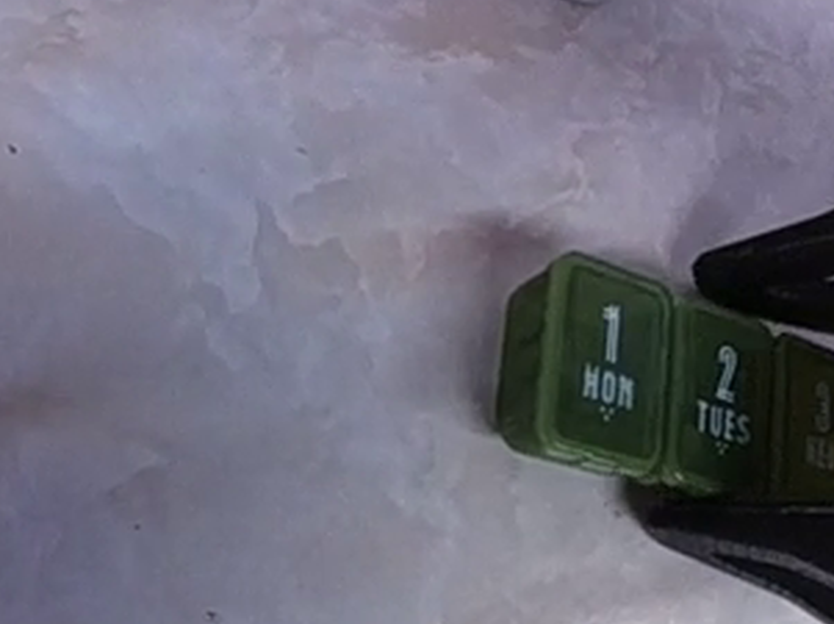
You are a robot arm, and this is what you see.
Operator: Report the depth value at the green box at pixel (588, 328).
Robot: Roughly 0.189 m.
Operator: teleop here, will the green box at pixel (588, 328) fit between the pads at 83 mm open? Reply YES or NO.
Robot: YES.
